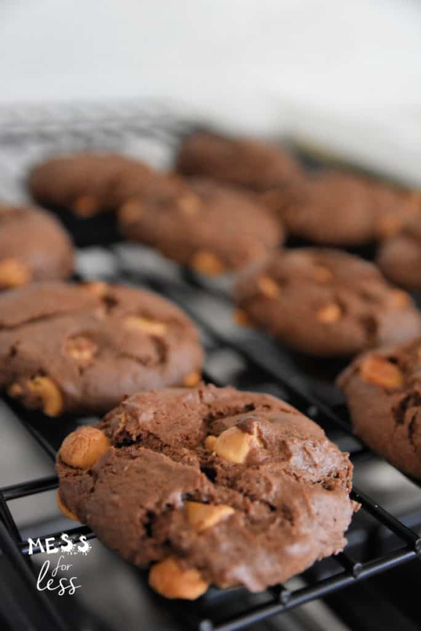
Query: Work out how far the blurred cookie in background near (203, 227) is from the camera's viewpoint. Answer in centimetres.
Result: 42.0 cm
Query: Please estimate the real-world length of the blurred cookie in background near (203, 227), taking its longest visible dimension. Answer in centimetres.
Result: 6.2 cm
